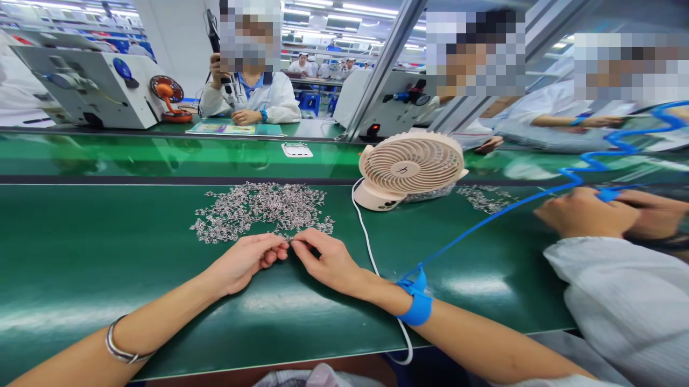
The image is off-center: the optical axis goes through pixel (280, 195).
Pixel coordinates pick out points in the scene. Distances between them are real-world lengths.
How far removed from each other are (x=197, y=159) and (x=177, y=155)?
0.350 ft

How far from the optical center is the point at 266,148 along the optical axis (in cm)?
121.3

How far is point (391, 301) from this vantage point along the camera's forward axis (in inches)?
7.50

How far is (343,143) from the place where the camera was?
0.706 meters

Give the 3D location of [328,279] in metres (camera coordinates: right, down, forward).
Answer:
(0.056, 0.131, 0.203)

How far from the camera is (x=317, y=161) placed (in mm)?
1132

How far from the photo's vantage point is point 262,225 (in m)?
0.313

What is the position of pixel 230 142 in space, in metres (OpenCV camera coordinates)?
(-0.268, -0.377, 0.916)

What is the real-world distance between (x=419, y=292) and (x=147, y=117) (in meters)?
0.951

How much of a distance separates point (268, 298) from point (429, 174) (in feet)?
1.087

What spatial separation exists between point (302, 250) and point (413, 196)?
12.66 inches

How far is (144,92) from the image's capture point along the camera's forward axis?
0.609 meters

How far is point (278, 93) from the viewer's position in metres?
0.841

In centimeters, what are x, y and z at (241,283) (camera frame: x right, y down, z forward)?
(-4.8, 13.9, 20.5)

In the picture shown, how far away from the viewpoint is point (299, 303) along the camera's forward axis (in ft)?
0.716

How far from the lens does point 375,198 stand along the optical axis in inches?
13.57
